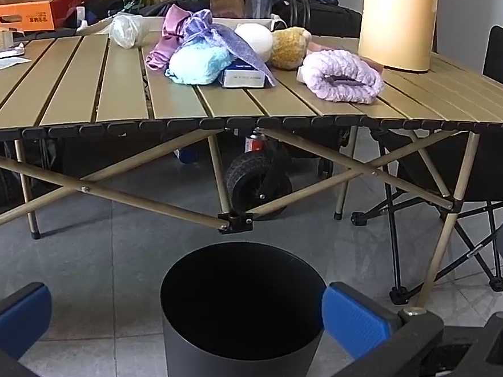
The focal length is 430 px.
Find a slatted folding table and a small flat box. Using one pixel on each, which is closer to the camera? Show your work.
Slatted folding table: pixel (54, 108), depth ≈ 45.9 cm
Small flat box: pixel (245, 78), depth ≈ 51.9 cm
Comparison: 45.9 < 51.9
Closer: slatted folding table
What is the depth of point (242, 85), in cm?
52.3
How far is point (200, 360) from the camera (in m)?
0.448
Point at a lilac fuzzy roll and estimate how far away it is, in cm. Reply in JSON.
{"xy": [342, 77], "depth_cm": 48.0}
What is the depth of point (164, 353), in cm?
75.9
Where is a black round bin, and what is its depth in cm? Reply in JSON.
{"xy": [242, 314], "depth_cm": 66.7}
